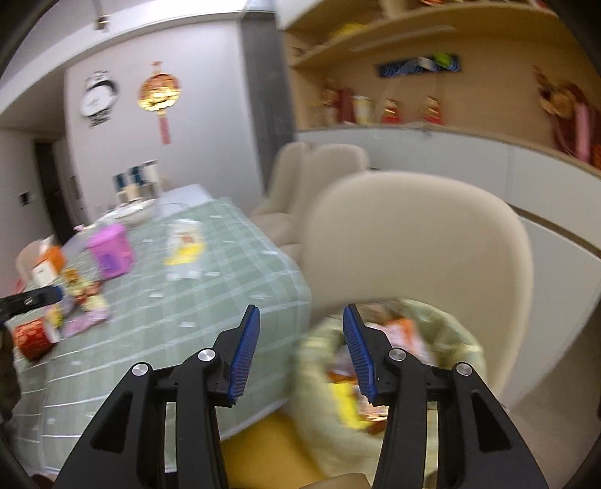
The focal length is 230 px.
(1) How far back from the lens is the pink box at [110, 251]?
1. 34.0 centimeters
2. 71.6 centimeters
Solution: 1
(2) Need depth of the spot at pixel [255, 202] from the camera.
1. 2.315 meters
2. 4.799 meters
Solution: 1
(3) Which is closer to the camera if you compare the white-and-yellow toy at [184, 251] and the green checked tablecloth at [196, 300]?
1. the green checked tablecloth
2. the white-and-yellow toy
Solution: 1
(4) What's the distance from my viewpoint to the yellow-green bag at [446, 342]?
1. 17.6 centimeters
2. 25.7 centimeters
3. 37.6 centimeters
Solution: 2
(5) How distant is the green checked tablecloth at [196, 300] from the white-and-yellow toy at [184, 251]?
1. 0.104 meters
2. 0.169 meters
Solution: 1
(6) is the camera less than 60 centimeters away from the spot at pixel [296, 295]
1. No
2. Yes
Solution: 2
